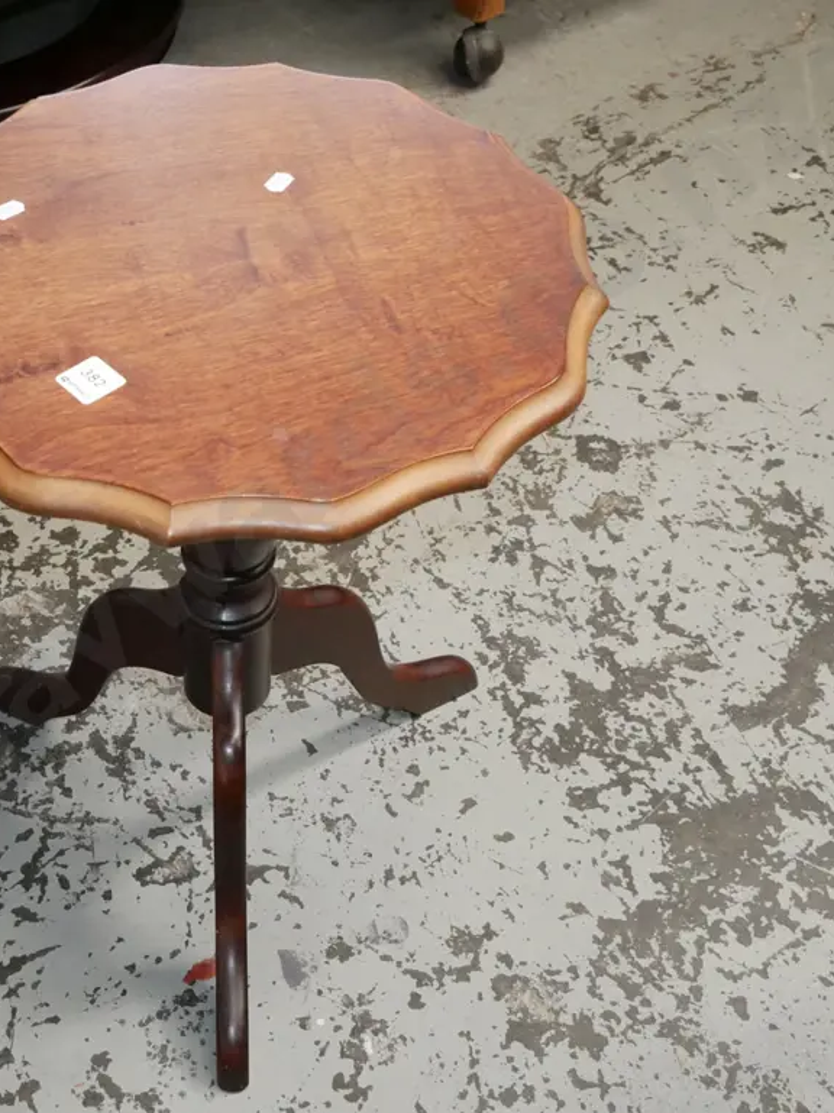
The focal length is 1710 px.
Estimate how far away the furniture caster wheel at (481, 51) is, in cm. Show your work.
Edges: (478, 23), (478, 87)
Real span ≈ 7.2 cm
Span in pixels = 87 − 23 = 64 px
Distance = focal length × real span / span in pixels = 1710 × 7.2 / 64 = 192.4 cm
